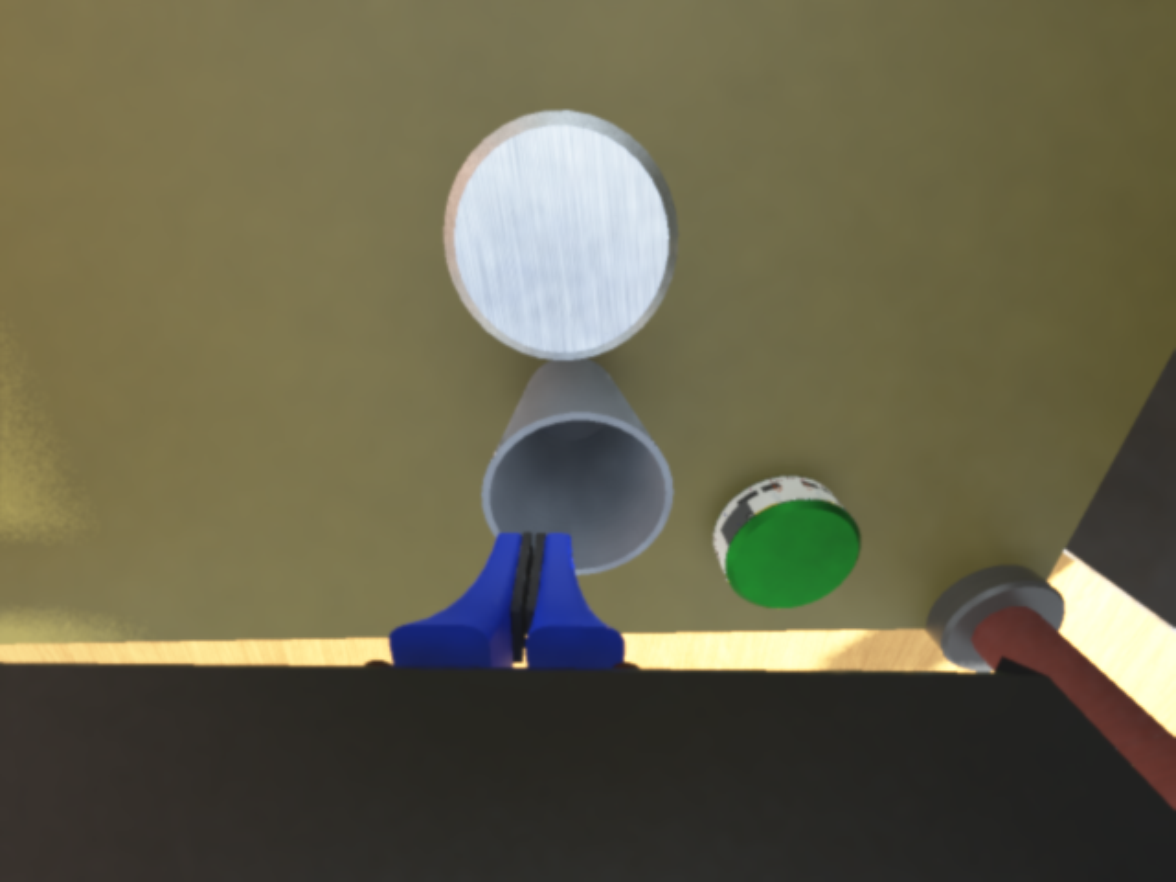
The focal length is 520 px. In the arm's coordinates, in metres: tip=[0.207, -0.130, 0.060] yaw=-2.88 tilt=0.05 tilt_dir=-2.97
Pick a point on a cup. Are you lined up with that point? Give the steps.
Cup: at (579, 469)
Going straight down, the gripper lands at: (542, 422)
Error right in the image: about 0.018 m
Error up in the image: about -0.061 m
Image right, in the arm's axes = (cos(yaw), sin(yaw)) = (cos(-2.88), sin(-2.88)) = (-0.966, -0.259)
Image up, in the arm's axes = (-sin(yaw), cos(yaw)) = (0.259, -0.966)
Move = error right * image right + error up * image up = 0.018 * (-0.966, -0.259) + (-0.061) * (0.259, -0.966) = (-0.033, 0.054) m
New position = tip + move = (0.207, -0.130) + (-0.033, 0.054) = (0.174, -0.076) m
Length of the move = sqrt((-0.033)^2 + 0.054^2) = 0.063 m
Lined up (within 0.02 m)? 0.063 >= 0.02, so no
